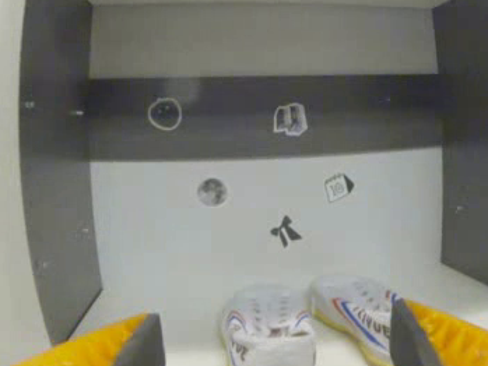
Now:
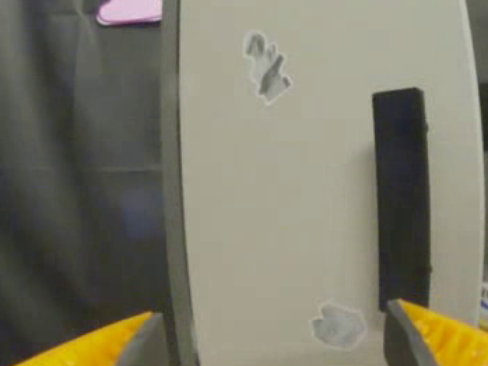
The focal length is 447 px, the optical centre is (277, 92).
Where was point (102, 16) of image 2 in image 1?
out of view
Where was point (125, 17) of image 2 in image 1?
out of view
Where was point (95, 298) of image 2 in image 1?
out of view
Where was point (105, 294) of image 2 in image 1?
out of view
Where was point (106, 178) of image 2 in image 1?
out of view
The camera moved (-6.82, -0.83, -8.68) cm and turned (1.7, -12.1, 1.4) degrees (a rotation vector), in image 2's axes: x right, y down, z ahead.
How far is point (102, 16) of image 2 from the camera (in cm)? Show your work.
Same point in image 1: out of view, so can't triangulate
Depth by eye ≈ 135.5 cm
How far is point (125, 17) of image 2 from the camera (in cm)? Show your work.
Same point in image 1: out of view, so can't triangulate
Depth by eye ≈ 135.3 cm
